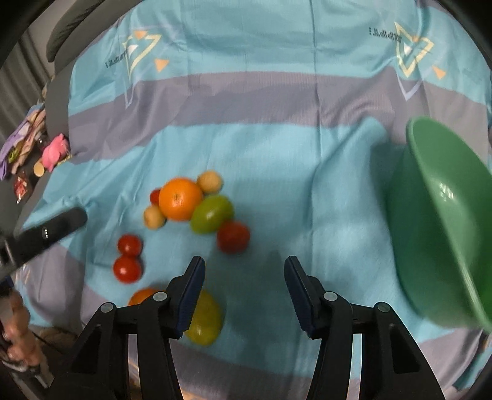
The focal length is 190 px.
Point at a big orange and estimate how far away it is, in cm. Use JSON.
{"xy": [180, 198], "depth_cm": 16.8}
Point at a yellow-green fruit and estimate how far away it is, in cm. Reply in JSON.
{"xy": [204, 320], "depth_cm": 11.3}
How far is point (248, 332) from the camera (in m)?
0.12
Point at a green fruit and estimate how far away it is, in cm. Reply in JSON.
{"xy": [211, 214], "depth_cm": 15.9}
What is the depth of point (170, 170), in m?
0.23
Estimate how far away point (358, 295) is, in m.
0.10
